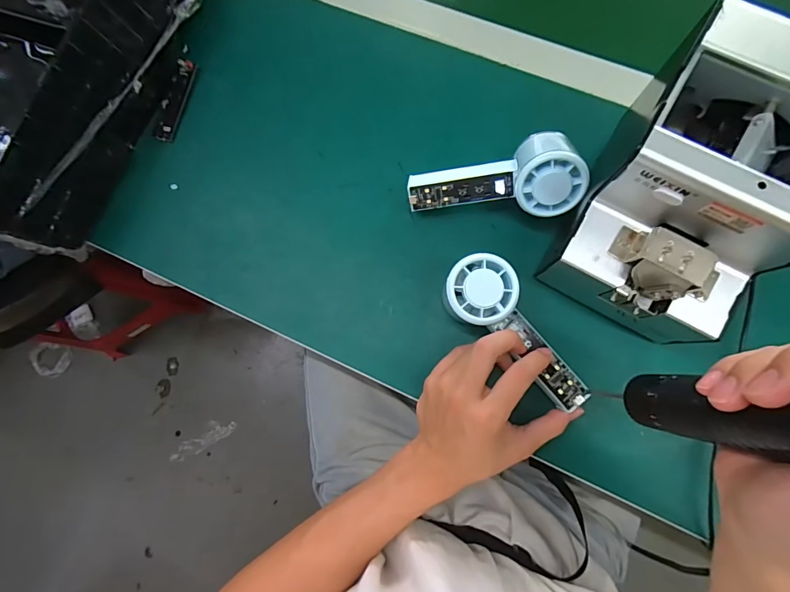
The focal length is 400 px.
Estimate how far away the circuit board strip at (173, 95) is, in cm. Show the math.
Endpoints: (190, 60), (159, 140)
Real size ≈ 9.3 cm
Size in pixels = √((190 − 159)² + (140 − 60)²) = 86 px
Depth = focal length × real size ÷ size in pixels = 400 × 9.3 ÷ 86 = 43.3 cm
